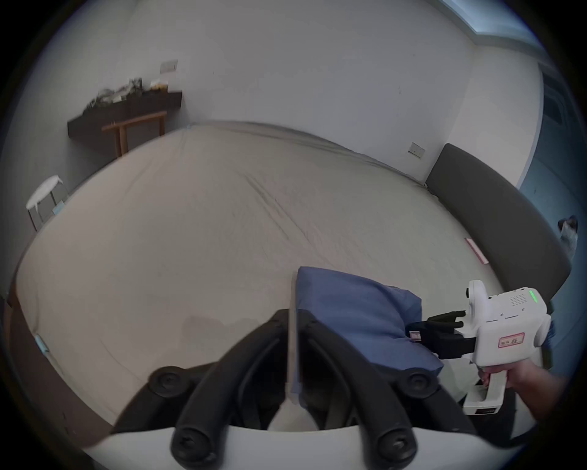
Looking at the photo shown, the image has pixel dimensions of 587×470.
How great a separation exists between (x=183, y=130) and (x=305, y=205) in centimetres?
87.5

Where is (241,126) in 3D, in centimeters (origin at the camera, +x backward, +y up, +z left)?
(-93.1, 68.9, 33.3)

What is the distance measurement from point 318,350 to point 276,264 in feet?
0.668

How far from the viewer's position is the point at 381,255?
1.169 ft

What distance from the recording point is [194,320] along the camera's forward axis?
172 millimetres

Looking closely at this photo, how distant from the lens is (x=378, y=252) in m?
0.359

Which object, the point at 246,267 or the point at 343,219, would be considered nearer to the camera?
the point at 246,267

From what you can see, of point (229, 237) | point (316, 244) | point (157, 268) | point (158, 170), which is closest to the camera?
point (157, 268)

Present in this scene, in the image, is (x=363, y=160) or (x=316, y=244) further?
(x=363, y=160)

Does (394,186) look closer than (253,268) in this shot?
No

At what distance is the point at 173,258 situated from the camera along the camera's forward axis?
221 millimetres

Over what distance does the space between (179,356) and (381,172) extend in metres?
1.214

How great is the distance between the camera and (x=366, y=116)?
104.0 centimetres

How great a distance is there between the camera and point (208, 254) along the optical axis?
0.809 feet

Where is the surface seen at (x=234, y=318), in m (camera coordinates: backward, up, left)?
(-0.190, -0.102, 0.074)

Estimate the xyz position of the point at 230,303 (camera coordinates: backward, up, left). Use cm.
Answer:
(-20.4, -8.7, 8.2)

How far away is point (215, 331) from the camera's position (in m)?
0.172

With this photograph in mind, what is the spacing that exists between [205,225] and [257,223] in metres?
0.097

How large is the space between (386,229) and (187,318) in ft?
1.621

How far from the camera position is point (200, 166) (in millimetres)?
440

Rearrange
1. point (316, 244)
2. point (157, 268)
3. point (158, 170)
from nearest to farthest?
point (157, 268)
point (316, 244)
point (158, 170)

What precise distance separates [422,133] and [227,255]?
171.7 cm

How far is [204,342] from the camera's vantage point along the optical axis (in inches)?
6.20
